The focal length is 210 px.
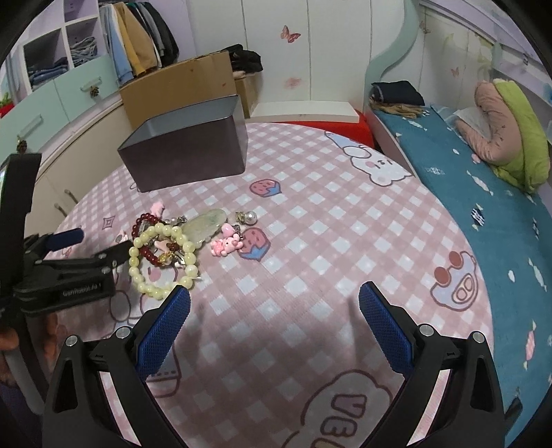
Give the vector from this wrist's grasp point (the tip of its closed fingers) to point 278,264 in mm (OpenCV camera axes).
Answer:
(3, -11, 24)

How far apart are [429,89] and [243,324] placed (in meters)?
1.78

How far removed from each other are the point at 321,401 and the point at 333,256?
0.10 m

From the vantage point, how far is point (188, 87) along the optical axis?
625 mm

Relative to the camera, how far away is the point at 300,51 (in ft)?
3.28

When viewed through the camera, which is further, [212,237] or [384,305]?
[212,237]

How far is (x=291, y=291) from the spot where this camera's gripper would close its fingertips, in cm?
1.6

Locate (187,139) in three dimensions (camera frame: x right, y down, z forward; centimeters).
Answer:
(-8.5, -9.0, 18.9)

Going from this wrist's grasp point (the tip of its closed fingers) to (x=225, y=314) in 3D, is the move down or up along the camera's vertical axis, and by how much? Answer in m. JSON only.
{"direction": "down", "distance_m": 0.021}

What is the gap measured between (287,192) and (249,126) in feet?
0.59

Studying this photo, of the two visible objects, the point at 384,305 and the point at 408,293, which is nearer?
the point at 384,305

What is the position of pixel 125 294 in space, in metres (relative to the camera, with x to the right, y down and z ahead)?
(-0.127, 0.056, 0.146)

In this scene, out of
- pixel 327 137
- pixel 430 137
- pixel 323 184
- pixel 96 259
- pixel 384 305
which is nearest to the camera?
pixel 384 305

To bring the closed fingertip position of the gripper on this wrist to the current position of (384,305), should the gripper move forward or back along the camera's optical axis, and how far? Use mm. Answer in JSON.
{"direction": "back", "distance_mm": 46}

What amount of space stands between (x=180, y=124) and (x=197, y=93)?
558mm

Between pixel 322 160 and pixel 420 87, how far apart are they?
5.096ft

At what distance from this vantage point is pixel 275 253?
0.16 meters

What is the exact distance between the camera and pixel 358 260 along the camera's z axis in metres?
0.15

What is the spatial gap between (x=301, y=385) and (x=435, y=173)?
873mm

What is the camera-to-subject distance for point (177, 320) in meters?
0.09

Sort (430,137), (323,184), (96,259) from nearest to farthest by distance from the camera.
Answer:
(96,259) < (323,184) < (430,137)

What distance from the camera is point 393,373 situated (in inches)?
3.64

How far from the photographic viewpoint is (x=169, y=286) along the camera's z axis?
14.8 cm

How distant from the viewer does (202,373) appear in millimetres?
107

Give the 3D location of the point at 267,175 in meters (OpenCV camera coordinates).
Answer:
(-0.006, -0.057, 0.221)

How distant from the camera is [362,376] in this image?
0.10 m

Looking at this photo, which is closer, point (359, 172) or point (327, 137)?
point (359, 172)
